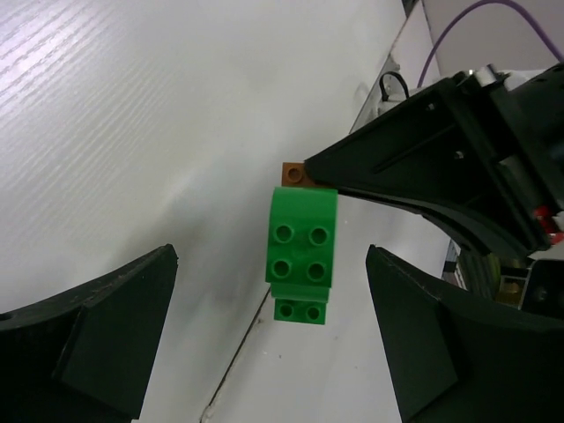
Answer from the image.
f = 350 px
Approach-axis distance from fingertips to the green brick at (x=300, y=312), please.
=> 5 millimeters from the fingertips.
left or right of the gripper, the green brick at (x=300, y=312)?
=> From what I can see, right.
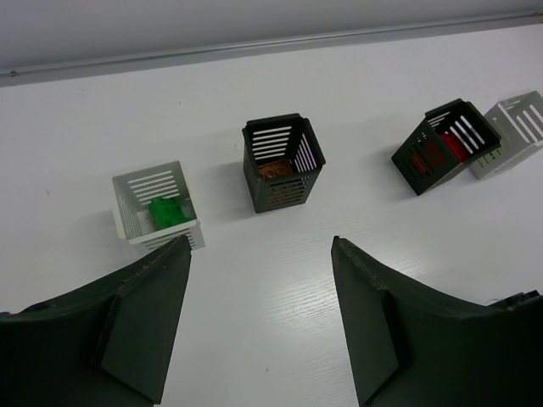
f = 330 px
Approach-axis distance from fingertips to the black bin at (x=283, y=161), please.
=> 286 millimeters from the fingertips.
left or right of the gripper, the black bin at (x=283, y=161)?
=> From what I can see, right.
